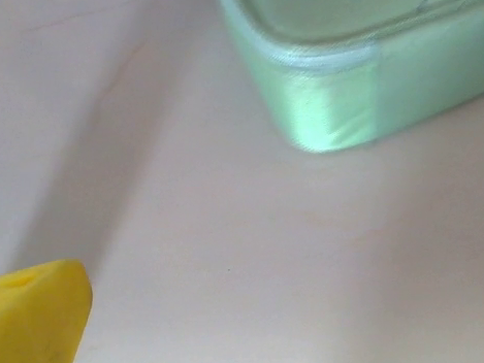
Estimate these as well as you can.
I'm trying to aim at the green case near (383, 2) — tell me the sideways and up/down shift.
1.9 inches right and 1.6 inches up to line up with the green case near (383, 2).
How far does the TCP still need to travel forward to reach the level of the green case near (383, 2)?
Estimated 5.6 inches.
